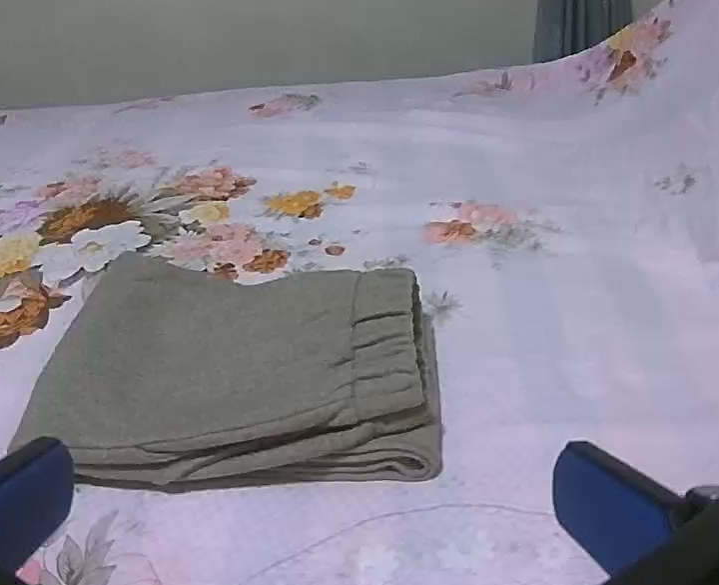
Please verify whether the lens is less than 500 millimeters from the spot at pixel (88,271). -> No.
Distance of the spot at pixel (169,66) from the lens in mm? -> Approx. 2051 millimeters.
Can you estimate how far the spot at pixel (169,66) is from the spot at pixel (220,371) in mm? -> Approx. 1726 millimeters.
What's the distance to the spot at pixel (598,110) from the camera position in mm? -> Approx. 1020 millimeters.
What's the depth to the spot at pixel (530,328) in mm? -> Approx. 632 millimeters.
At what distance from the camera does the spot at pixel (378,206) appear in mm? -> Approx. 872 millimeters.
Could you check which is nearer to the camera, the spot at pixel (220,371) or the spot at pixel (277,16)? -> The spot at pixel (220,371).
